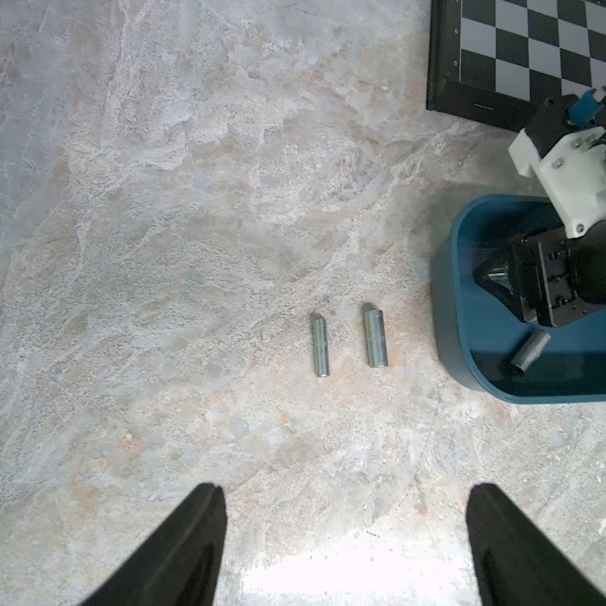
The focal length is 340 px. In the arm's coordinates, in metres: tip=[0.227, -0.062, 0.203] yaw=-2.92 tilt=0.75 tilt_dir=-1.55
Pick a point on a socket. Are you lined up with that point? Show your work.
Socket: pixel (530, 353)
Where the gripper would land if lowered straight down: (303, 437)
Offset right in the image ≈ 0.210 m
Offset up in the image ≈ 0.067 m
Image right, in the arm's axes = (cos(yaw), sin(yaw)) = (cos(-2.92), sin(-2.92)) = (-0.976, -0.220)
Image up, in the arm's axes = (-sin(yaw), cos(yaw)) = (0.220, -0.976)
Move = offset right · image right + offset up · image up = 0.210 · (-0.976, -0.220) + 0.067 · (0.220, -0.976) = (-0.190, -0.112) m
Target = tip + move = (0.227, -0.062) + (-0.190, -0.112) = (0.037, -0.174) m
Length of the move = √((-0.190)² + (-0.112)²) = 0.221 m
Lined up (within 0.02 m)? 0.221 ≥ 0.02, so no
